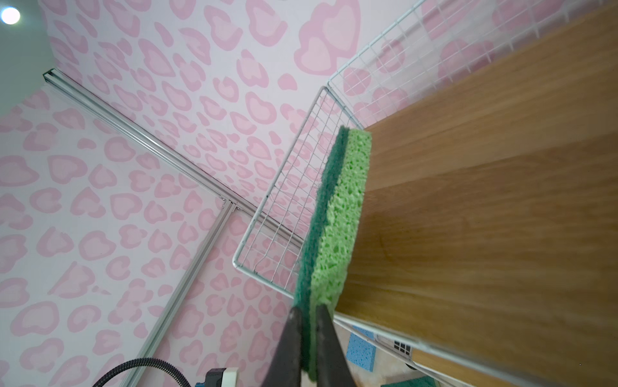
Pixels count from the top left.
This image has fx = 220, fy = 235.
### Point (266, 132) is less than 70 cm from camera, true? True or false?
true

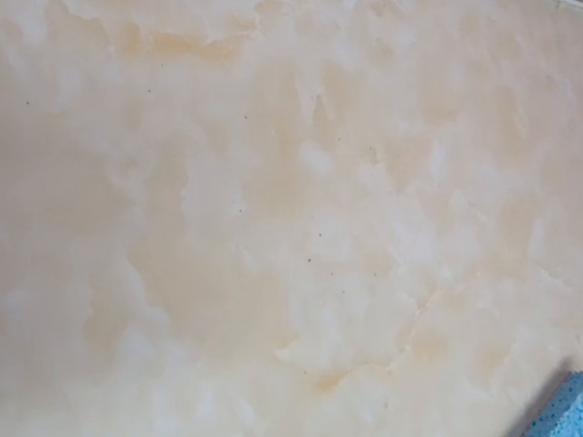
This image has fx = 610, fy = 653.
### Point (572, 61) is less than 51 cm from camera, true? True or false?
true

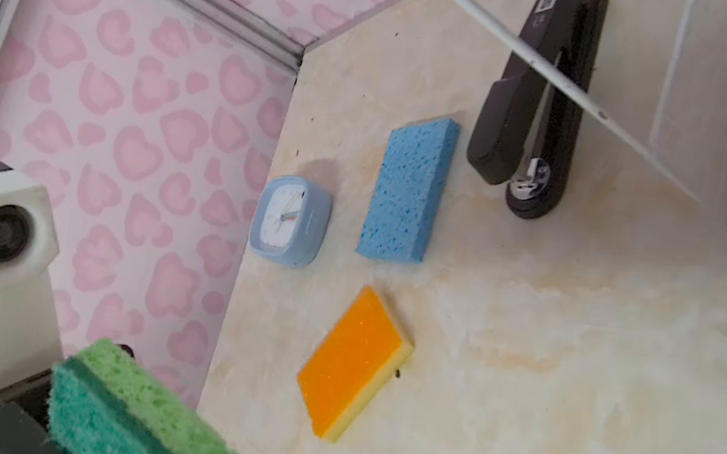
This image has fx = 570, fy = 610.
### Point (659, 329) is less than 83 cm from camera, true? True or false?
true

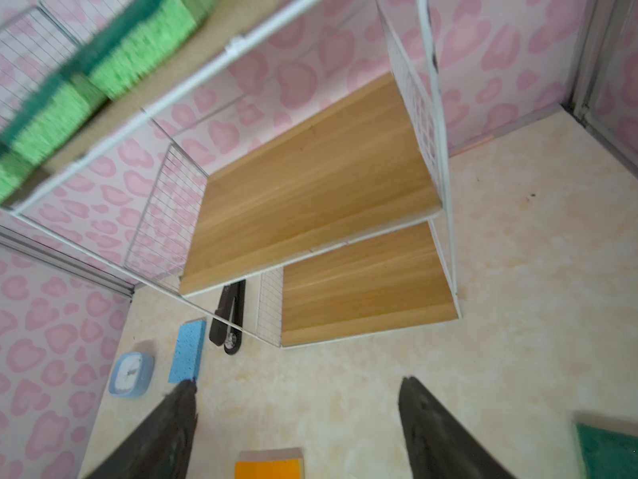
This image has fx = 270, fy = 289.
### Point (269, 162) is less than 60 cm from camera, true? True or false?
true

